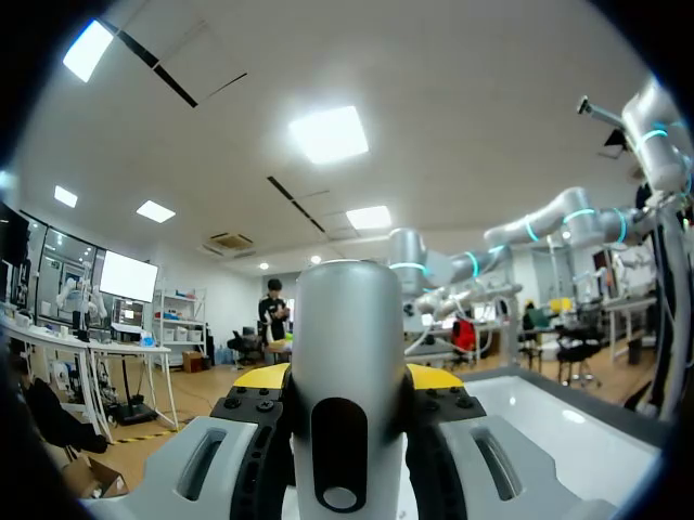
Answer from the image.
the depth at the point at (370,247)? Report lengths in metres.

About 4.647 metres

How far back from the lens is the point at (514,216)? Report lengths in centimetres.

About 330.4 centimetres

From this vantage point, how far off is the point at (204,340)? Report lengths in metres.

About 3.908 metres

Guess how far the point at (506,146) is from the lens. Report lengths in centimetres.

About 186.4 centimetres

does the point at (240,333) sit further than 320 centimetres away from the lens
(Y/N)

Y

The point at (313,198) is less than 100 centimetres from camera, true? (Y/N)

N

